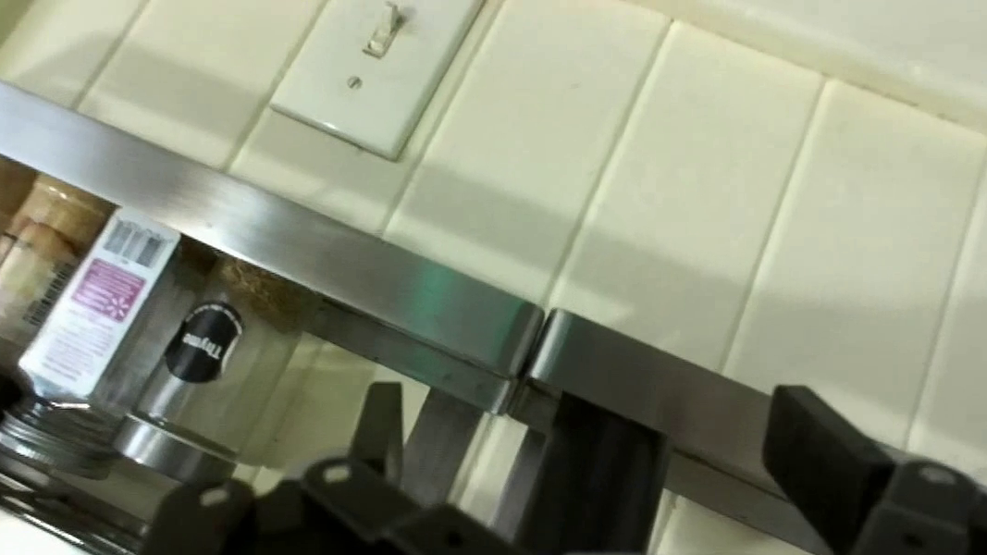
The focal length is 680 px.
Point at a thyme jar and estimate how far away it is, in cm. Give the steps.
Pixel: (203, 369)
Endpoints: (165, 347), (269, 399)
Size in pixels = √((269 - 165)² + (399 - 347)²) = 116 px
Real size ≈ 4.1 cm
Distance = focal length × real size / size in pixels = 680 × 4.1 / 116 = 24.0 cm
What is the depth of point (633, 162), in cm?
32.4
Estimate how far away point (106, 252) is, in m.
0.256
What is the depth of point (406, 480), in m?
0.285
